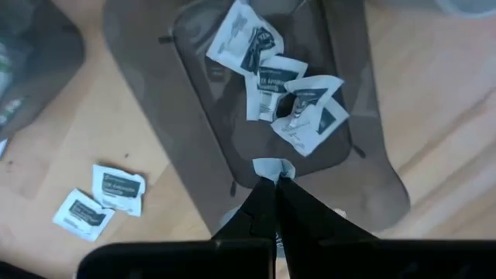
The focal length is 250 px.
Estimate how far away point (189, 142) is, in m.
0.24
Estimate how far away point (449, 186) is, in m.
0.26
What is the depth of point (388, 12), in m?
0.19
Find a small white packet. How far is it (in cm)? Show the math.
Pixel: (249, 42)
Edge pixels: (220, 26), (274, 55)
Apparent size = √((274 − 220)² + (55 − 26)²) = 61 px
Physical size ≈ 4.8 cm
Distance = focal length × physical size ÷ apparent size = 250 × 4.8 ÷ 61 = 19.7 cm
